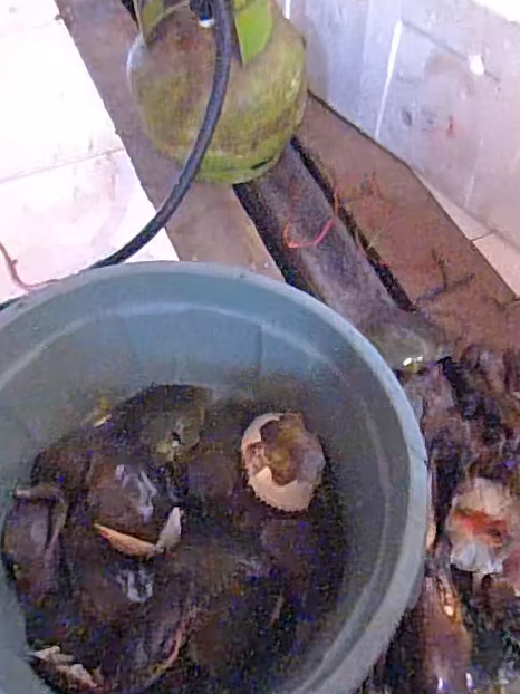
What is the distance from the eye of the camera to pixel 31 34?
1147 millimetres

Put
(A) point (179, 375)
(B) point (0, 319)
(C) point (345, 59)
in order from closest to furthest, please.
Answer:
(B) point (0, 319)
(A) point (179, 375)
(C) point (345, 59)

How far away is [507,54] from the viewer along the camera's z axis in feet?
2.358

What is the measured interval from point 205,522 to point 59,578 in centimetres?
15.1

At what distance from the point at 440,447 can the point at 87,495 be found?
1.207 ft

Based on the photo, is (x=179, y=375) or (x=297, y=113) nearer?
(x=179, y=375)

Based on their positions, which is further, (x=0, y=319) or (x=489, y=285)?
(x=489, y=285)

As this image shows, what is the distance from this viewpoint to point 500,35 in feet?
2.330

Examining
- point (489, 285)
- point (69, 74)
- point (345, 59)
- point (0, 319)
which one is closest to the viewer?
point (0, 319)

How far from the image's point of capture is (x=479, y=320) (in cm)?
83.5

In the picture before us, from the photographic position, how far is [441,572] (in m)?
0.607

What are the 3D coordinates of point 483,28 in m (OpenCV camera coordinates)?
(0.259, -0.369, 0.722)

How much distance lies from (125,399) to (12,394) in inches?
5.70

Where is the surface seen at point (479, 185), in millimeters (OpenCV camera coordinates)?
(304, -224, 872)

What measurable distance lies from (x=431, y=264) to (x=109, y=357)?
46.5 cm

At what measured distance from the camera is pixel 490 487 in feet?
2.072

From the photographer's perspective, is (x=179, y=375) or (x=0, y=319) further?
(x=179, y=375)

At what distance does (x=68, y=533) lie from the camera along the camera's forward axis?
663 mm

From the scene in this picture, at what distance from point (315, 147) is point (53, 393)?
1.957 feet

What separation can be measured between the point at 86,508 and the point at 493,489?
415 millimetres

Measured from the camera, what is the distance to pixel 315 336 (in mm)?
617

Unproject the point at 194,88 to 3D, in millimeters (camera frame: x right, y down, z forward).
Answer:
(-86, -341, 829)

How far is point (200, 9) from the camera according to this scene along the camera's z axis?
799mm
